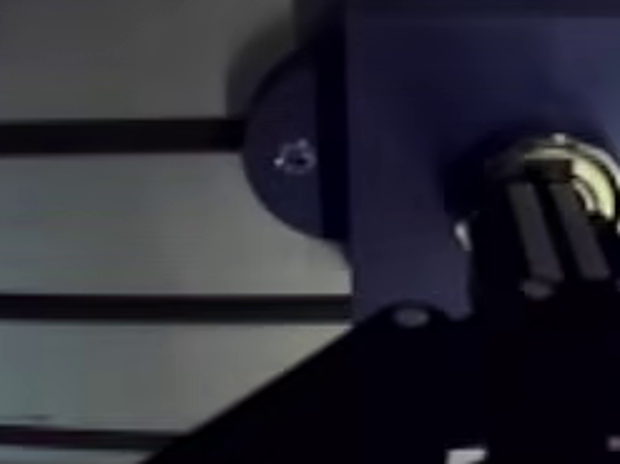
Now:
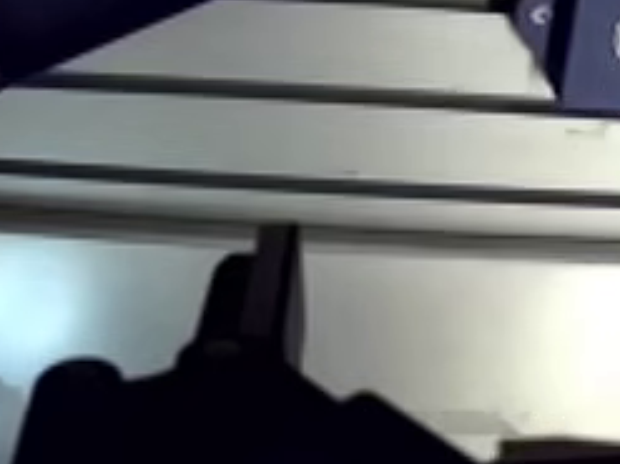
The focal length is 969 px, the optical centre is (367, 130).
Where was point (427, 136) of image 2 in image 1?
[146, 364]
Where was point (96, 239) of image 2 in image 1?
out of view
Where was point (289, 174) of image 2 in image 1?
out of view
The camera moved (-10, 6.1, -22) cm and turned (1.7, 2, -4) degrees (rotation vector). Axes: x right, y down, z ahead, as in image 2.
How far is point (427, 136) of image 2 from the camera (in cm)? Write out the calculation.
In image 1: (146, 364)
Lens distortion: too large to triangulate
Estimated depth ≈ 46.1 cm
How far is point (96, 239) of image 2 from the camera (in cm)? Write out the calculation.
In image 1: out of view, so can't triangulate
Estimated depth ≈ 46.8 cm
